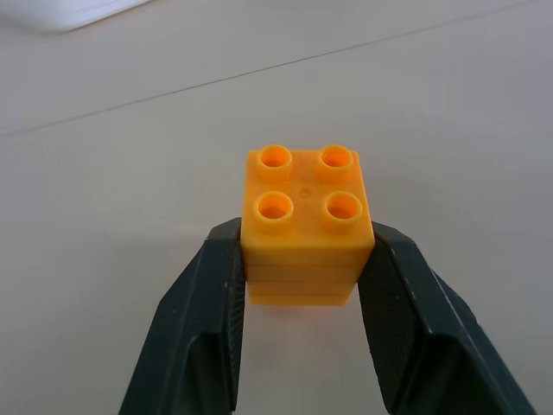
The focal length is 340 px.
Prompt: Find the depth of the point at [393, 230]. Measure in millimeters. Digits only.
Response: 84

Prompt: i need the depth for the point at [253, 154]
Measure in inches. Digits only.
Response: 4

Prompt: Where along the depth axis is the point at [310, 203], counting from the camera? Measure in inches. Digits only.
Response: 3

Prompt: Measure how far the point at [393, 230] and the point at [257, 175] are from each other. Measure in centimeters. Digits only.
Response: 4

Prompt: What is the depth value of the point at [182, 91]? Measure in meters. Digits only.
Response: 0.19

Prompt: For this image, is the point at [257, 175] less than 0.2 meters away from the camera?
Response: Yes.

